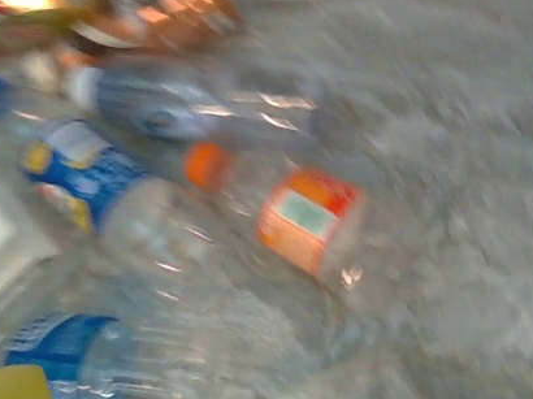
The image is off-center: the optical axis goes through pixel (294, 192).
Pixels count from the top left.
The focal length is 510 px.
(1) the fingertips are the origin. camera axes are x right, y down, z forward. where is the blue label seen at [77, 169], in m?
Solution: (-0.134, -0.050, 0.217)
